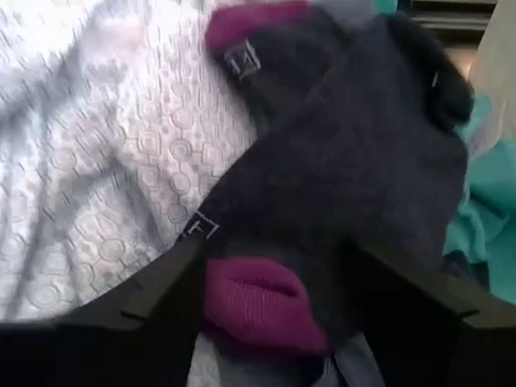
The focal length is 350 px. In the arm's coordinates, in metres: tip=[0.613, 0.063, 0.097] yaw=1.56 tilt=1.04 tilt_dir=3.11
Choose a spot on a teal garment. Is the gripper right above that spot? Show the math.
Teal garment: pixel (510, 231)
Spot straight below the gripper: (276, 251)
Error right in the picture ≈ 0.133 m
Error up in the picture ≈ 0.045 m
Picture right, in the arm's axes = (cos(yaw), sin(yaw)) = (cos(1.56), sin(1.56)) = (0.011, 1.000)
Picture up, in the arm's axes = (-sin(yaw), cos(yaw)) = (-1.000, 0.011)
Move = error right × picture right + error up × picture up = 0.133 × (0.011, 1.000) + 0.045 × (-1.000, 0.011) = (-0.044, 0.133) m
Target = tip + move = (0.613, 0.063) + (-0.044, 0.133) = (0.569, 0.196) m
Length of the move = √((-0.044)² + 0.133²) = 0.140 m
Lined up (within 0.02 m)? 0.140 ≥ 0.02, so no
